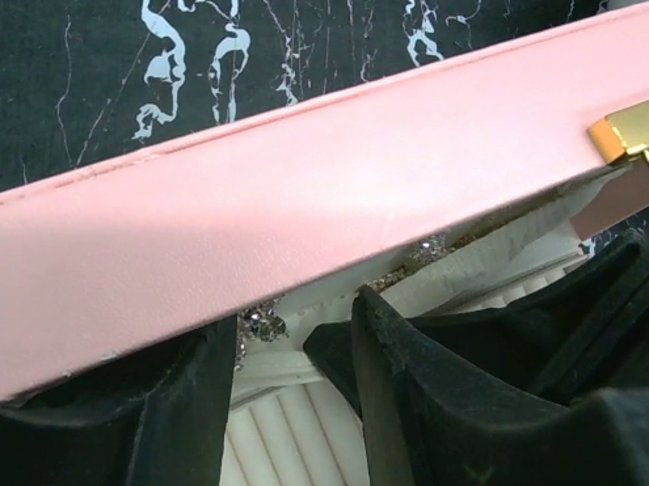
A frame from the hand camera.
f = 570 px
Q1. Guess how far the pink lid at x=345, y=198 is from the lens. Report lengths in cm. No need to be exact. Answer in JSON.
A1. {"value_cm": 9}

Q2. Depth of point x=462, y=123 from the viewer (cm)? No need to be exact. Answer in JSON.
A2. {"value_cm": 9}

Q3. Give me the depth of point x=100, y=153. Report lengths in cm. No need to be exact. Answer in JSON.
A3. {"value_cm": 31}

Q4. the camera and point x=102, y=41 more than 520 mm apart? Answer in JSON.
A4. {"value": false}

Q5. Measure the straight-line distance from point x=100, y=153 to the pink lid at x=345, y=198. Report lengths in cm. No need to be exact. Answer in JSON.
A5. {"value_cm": 26}

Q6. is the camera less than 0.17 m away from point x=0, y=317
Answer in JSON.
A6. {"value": true}

